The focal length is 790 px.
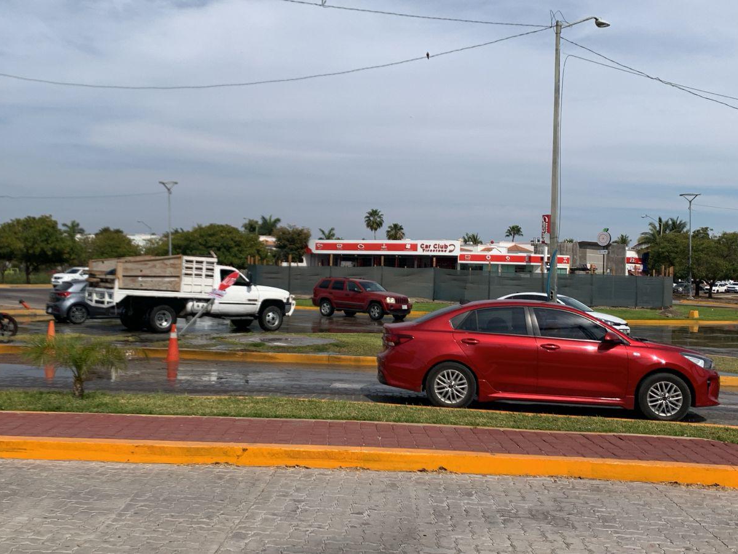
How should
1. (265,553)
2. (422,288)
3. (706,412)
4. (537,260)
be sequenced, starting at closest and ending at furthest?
(265,553)
(706,412)
(422,288)
(537,260)

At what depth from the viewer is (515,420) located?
8923mm

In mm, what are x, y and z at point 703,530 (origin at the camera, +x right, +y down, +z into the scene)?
(2394, 1819, 5748)

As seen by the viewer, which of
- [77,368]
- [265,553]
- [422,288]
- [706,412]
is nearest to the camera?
[265,553]

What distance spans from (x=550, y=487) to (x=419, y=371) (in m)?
3.64

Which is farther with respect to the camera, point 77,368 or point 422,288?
point 422,288

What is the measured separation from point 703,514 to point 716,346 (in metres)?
19.9

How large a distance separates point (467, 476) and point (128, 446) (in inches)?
119

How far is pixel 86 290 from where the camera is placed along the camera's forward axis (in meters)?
22.4

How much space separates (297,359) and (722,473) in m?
10.1

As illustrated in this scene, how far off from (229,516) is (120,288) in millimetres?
15819

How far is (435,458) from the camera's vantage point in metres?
7.03

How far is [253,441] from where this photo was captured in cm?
731

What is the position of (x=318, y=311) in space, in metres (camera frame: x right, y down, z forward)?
(-2.27, 1.55, 35.66)

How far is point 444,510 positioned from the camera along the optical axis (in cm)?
593

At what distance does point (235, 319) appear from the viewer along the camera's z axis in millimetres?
22721

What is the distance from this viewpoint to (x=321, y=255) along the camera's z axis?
243 ft

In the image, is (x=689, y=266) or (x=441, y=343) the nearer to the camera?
(x=441, y=343)

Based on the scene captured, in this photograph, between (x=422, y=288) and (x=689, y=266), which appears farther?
(x=689, y=266)

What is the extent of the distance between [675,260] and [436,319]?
72665mm

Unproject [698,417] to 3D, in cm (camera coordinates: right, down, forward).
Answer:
(446, 190, 1086)

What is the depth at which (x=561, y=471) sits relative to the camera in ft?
23.1

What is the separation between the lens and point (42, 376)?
41.3 feet
